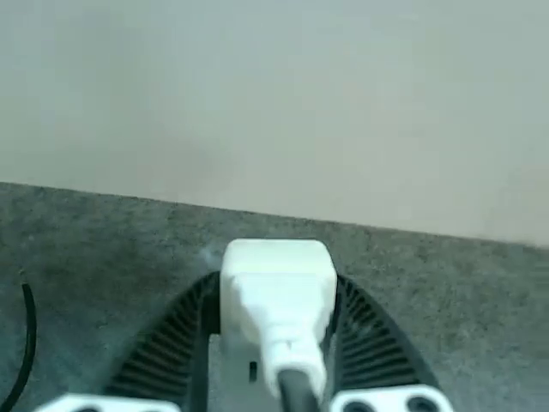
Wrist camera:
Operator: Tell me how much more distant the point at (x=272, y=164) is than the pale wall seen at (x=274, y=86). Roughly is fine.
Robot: About 0.05 m
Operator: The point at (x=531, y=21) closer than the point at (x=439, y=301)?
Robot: Yes
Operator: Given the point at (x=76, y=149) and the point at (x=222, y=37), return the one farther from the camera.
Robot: The point at (x=76, y=149)
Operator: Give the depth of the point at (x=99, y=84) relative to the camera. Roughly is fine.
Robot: About 0.25 m
